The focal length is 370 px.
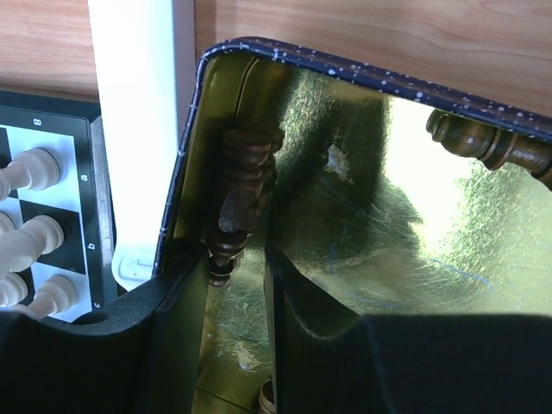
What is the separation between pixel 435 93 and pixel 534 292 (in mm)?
98

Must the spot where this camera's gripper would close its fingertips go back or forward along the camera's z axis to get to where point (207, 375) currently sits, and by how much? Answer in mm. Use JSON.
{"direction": "forward", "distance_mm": 38}

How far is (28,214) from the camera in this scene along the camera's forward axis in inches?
6.18

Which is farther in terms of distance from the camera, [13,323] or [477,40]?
[477,40]

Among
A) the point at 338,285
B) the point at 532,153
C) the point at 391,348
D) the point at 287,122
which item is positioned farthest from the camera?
the point at 338,285

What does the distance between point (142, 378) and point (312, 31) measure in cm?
11.2

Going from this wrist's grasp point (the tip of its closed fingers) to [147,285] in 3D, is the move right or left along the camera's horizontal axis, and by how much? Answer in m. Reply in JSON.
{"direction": "left", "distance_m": 0.018}

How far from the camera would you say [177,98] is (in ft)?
0.399

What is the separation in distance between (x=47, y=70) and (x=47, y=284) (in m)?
0.094

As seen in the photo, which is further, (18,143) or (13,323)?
(18,143)

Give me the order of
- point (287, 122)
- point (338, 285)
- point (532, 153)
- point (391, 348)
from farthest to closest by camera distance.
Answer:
point (338, 285) → point (287, 122) → point (532, 153) → point (391, 348)

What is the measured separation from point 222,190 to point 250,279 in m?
0.049

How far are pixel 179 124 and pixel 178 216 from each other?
0.112 feet

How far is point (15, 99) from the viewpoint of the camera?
13.8 cm

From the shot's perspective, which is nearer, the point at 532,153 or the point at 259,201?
the point at 532,153

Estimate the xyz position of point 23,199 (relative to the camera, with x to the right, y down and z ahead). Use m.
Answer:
(-0.111, -0.003, 0.154)

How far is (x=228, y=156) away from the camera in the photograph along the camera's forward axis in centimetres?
12.3

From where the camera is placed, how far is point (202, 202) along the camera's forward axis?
5.00 inches

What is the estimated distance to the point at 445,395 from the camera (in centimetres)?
3.0

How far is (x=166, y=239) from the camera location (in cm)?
11.0

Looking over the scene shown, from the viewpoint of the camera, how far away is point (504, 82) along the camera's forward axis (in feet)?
0.385

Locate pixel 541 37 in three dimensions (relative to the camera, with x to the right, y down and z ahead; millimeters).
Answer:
(76, -49, 111)

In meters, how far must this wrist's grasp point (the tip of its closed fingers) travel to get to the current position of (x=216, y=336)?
0.054

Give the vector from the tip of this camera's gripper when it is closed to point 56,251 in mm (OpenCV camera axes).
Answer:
(-83, 2, 13)

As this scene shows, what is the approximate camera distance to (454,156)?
4.97 inches

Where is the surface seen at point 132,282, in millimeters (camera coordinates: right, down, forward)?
(-56, 29, 140)

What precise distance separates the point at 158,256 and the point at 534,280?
12.9cm
